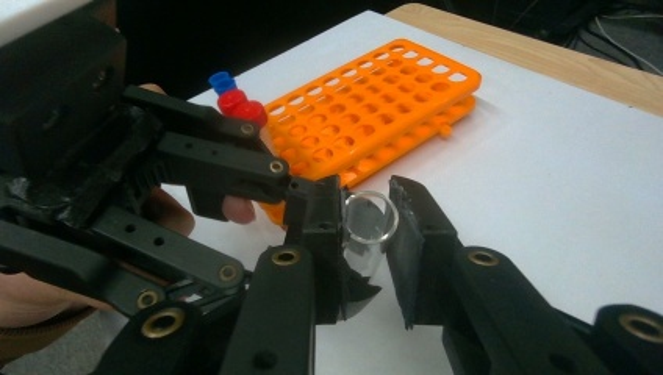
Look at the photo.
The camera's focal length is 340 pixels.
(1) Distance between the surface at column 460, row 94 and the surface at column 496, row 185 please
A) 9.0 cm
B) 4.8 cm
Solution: A)
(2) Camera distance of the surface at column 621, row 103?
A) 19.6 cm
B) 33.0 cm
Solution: B)
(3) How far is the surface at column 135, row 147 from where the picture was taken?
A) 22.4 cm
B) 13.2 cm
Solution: B)
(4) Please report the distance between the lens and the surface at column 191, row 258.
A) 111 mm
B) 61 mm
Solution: A)
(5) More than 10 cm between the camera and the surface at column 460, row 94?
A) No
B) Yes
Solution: B)
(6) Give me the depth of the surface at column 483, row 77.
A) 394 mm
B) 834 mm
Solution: A)
